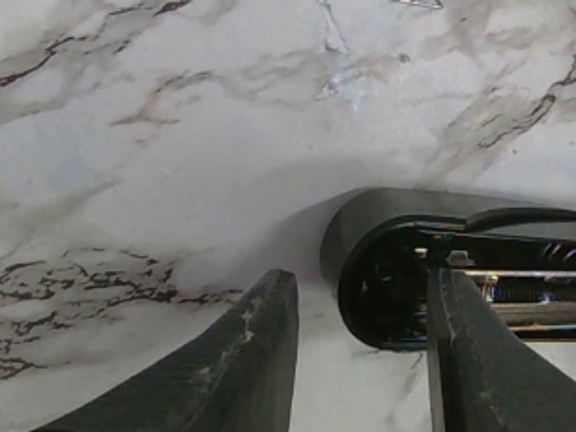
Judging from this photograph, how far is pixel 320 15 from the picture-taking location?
156mm

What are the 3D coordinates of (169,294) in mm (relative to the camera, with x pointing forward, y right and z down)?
(166, -23, 15)

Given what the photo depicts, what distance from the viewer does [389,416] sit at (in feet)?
0.633

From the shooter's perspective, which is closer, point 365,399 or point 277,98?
point 277,98

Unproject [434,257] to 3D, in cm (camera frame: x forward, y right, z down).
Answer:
(16.2, 3.0, 0.8)

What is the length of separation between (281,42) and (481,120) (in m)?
0.048

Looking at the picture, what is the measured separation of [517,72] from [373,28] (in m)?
0.036

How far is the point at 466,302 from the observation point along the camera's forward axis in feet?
0.396

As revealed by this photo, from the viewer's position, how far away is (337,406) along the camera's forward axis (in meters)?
0.187

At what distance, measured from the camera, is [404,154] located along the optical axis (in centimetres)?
17.1

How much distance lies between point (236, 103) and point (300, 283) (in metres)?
0.041

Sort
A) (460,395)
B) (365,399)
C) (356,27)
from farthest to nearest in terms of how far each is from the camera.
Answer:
(365,399) → (356,27) → (460,395)

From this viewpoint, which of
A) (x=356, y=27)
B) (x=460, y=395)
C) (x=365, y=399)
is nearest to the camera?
(x=460, y=395)

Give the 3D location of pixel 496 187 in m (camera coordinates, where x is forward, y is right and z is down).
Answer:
(0.180, 0.048, -0.006)

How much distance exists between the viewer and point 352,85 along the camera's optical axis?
6.38 inches

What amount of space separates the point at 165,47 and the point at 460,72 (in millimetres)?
61

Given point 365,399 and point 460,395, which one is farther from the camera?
point 365,399

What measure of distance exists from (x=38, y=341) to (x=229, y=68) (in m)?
0.063

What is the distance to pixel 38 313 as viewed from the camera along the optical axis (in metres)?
0.161

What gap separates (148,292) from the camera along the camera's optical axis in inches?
6.50

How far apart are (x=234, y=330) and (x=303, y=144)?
2.39 inches

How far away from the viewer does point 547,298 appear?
0.559 feet
